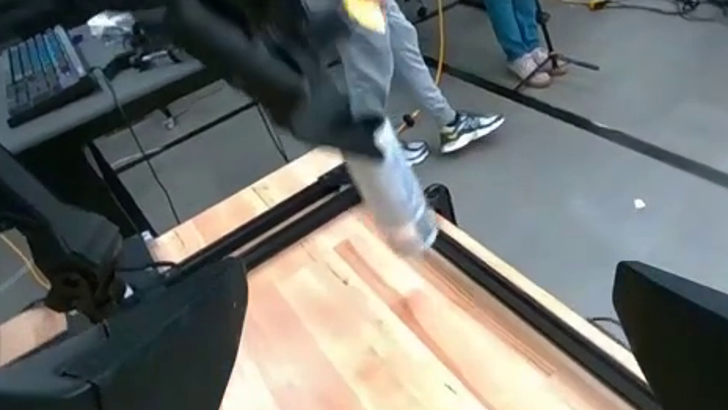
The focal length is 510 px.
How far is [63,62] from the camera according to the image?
1041 mm

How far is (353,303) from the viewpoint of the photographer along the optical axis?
0.615 meters

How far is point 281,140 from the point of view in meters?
2.544

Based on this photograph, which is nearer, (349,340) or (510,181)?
(349,340)

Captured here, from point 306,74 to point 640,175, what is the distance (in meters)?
1.751

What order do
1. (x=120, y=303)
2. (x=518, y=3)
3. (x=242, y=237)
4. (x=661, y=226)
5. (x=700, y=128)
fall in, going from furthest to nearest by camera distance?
(x=518, y=3), (x=700, y=128), (x=661, y=226), (x=242, y=237), (x=120, y=303)

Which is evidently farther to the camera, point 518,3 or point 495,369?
point 518,3

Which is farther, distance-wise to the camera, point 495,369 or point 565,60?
point 565,60

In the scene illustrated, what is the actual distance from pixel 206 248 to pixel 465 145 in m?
1.651

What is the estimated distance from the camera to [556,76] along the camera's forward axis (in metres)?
2.451

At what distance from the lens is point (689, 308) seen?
0.082 meters

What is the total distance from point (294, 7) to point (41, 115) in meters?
0.739

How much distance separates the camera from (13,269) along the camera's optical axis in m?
2.318

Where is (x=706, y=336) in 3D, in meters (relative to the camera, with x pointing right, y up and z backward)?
(0.055, -0.021, -0.078)

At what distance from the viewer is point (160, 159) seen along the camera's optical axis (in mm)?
2713

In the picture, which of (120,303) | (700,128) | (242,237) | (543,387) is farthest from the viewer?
(700,128)

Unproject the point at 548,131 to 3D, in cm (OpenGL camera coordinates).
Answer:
(80.3, 32.0, -214.9)

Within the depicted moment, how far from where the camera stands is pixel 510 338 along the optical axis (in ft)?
1.718

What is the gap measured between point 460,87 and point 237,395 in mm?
2288

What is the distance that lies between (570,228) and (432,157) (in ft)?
2.315

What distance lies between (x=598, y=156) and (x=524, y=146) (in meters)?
0.299

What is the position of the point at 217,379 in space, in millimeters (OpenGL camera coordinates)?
(-26, -31, -94)

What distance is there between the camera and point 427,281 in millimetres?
609
